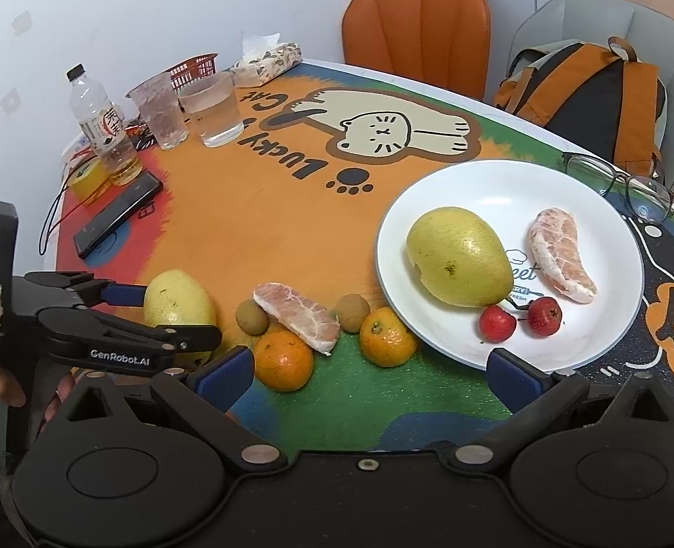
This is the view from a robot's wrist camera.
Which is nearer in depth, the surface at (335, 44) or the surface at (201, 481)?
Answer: surface at (201, 481)
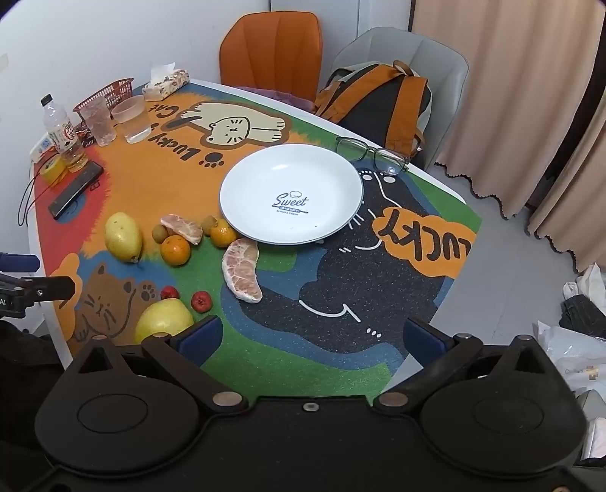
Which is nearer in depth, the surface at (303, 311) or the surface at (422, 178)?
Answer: surface at (303, 311)
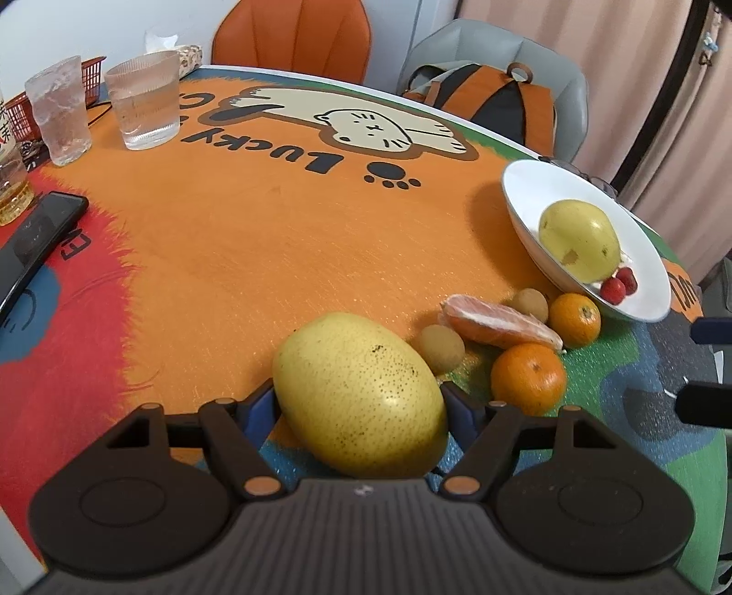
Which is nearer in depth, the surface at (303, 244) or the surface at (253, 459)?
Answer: surface at (253, 459)
